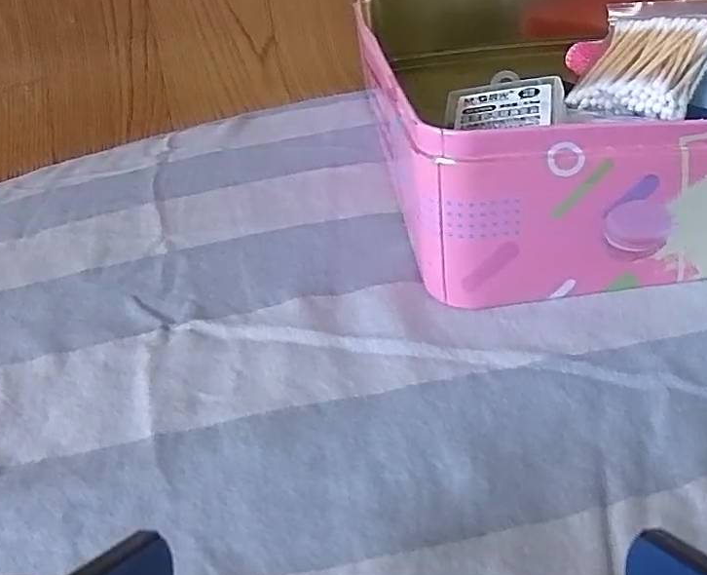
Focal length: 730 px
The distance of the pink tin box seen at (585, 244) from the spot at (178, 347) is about 15.5 cm.
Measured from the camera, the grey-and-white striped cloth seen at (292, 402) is 23.6 cm away.
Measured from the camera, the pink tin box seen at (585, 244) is 25.1 cm away.
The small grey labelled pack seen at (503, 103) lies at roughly 31.4 cm from the camera.
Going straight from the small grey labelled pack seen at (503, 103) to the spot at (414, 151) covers 8.9 cm.
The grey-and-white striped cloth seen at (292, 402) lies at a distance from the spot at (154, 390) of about 5.2 cm.
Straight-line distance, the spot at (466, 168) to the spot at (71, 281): 19.1 cm.
